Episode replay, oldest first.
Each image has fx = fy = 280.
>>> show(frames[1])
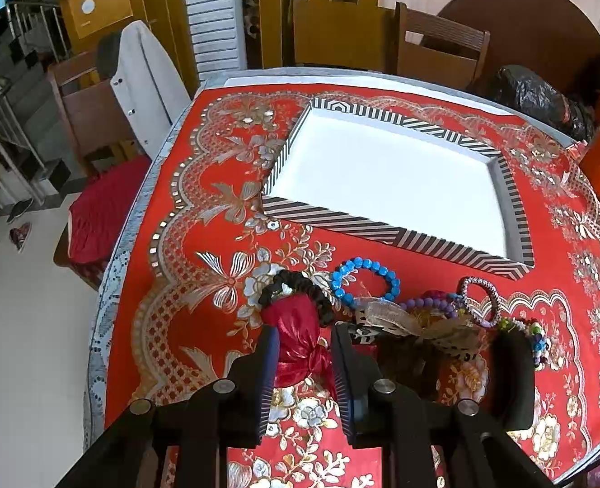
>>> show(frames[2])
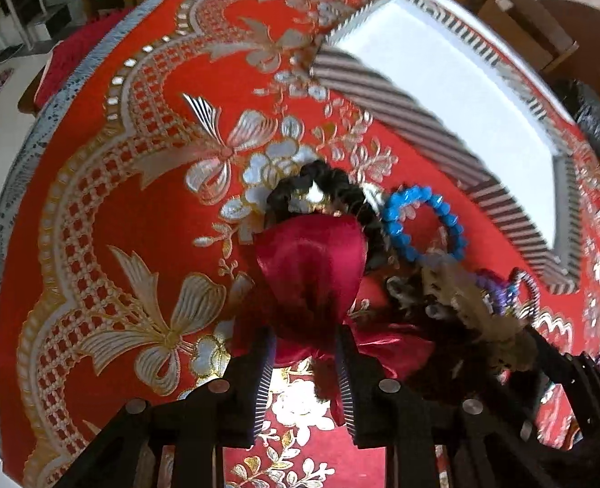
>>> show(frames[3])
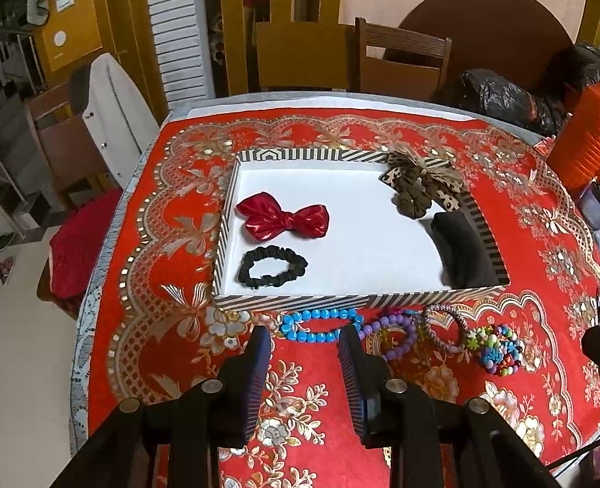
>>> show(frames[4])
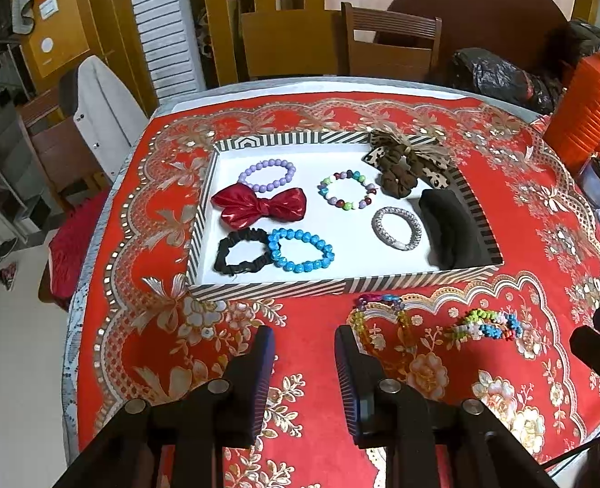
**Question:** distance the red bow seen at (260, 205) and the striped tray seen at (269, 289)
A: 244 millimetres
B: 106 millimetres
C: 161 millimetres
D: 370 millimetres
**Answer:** B

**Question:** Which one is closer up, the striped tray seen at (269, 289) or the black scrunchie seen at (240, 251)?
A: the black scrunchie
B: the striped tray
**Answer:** B

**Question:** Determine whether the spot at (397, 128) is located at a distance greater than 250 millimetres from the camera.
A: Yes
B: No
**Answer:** A

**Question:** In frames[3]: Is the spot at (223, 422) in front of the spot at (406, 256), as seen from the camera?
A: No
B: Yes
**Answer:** B

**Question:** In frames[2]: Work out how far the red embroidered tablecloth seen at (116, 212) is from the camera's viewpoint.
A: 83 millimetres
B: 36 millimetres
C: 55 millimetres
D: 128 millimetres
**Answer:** D

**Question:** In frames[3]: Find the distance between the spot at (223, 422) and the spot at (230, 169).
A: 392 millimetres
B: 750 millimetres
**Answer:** A

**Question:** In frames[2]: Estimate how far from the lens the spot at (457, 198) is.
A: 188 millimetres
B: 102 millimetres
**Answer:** A

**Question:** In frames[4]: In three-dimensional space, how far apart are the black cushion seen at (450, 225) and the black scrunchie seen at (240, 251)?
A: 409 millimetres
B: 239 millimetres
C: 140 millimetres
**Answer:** B

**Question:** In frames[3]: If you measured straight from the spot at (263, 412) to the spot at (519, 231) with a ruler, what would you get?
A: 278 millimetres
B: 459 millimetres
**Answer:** B

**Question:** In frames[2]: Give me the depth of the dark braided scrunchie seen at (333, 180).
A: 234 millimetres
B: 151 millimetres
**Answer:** B

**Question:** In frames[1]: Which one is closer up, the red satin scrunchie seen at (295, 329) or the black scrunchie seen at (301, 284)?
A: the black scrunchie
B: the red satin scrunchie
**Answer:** B

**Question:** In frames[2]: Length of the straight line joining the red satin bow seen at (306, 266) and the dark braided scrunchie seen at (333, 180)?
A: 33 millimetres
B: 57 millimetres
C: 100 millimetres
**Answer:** B

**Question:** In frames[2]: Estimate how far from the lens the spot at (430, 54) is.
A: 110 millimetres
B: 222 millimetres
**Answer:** B

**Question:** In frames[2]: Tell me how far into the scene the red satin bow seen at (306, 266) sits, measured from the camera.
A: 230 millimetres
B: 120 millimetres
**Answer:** B

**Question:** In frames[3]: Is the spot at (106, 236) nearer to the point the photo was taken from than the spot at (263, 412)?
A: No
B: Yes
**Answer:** A

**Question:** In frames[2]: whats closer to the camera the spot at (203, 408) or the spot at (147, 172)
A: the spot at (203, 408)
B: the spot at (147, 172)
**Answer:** A

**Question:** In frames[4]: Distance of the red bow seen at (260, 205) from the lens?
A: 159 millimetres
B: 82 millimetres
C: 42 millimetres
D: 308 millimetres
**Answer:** D

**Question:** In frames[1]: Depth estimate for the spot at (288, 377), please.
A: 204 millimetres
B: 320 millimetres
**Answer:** A

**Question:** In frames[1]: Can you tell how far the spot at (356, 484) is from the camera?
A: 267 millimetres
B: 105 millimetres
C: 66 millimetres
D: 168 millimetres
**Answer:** D

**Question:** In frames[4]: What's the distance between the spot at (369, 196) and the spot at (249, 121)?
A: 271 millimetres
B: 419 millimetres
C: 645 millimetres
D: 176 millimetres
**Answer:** A

